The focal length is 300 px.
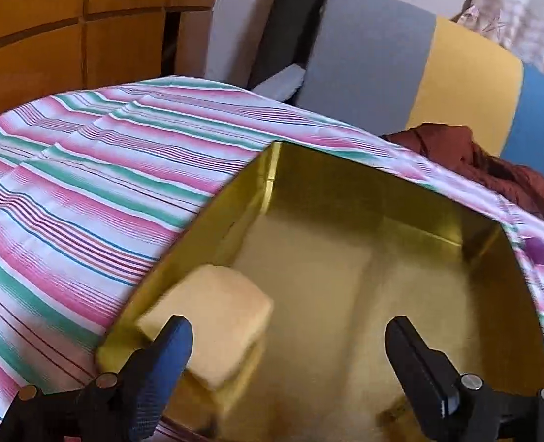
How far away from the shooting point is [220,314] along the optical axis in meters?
0.155

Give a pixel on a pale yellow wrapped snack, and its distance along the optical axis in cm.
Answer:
[211, 320], 15.1 cm

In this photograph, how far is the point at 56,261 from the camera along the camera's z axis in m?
0.199

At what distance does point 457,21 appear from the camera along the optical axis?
855 millimetres

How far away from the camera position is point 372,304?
22.3 cm

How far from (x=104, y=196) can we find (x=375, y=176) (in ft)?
0.903

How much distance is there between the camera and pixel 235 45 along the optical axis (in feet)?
3.939

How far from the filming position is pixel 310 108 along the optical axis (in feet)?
3.199

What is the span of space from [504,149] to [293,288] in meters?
1.069

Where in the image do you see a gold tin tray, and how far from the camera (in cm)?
(394, 207), 30.4 cm

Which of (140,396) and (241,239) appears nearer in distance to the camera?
(140,396)

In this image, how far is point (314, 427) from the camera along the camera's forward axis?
0.478 feet

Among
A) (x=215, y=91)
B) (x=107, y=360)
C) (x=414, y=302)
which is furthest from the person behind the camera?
(x=215, y=91)

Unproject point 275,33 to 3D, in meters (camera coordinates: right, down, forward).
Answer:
(0.006, -0.694, 0.962)

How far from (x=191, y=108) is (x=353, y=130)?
0.908 feet

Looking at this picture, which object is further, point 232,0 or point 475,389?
point 232,0

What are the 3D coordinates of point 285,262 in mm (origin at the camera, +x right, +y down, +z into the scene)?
(11, 33, 245)

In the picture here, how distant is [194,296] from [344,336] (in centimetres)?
10.9

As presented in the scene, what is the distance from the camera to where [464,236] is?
28.8 centimetres
